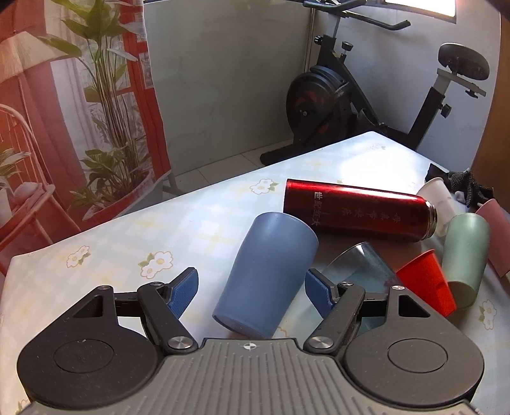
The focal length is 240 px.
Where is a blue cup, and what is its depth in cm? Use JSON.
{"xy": [275, 257], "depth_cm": 19.3}
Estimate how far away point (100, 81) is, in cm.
55.2
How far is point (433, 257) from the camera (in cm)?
17.7
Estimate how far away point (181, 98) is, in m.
1.081
